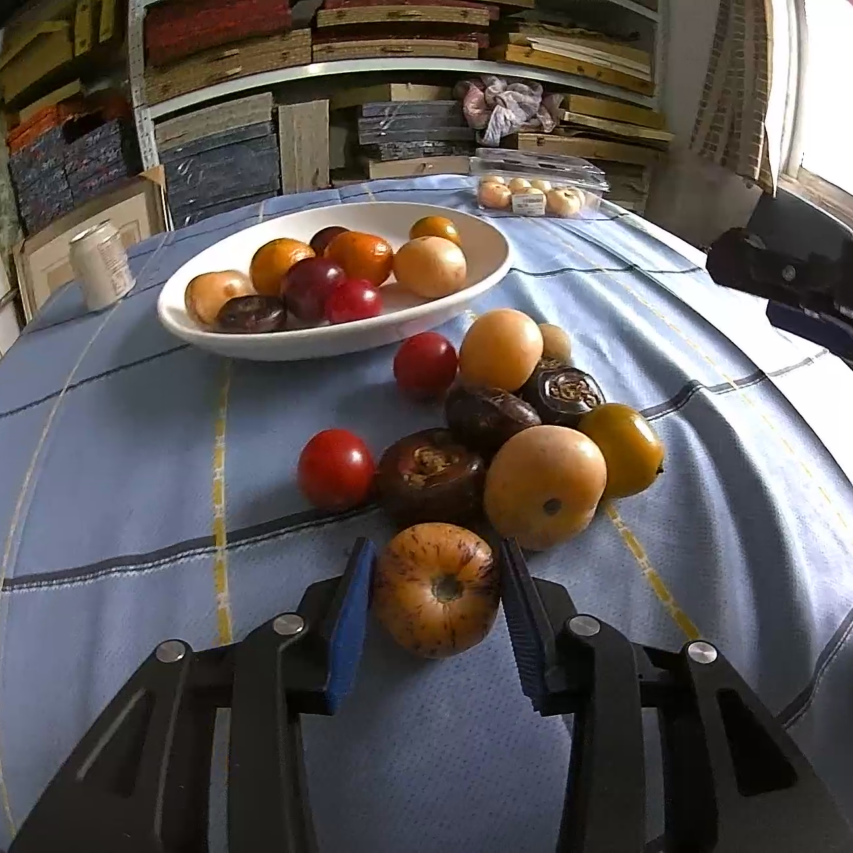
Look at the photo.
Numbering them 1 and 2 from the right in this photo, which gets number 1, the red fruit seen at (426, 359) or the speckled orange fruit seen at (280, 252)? The red fruit
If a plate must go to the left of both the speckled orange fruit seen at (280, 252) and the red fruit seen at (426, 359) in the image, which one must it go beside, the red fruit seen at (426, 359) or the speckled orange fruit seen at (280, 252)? The speckled orange fruit
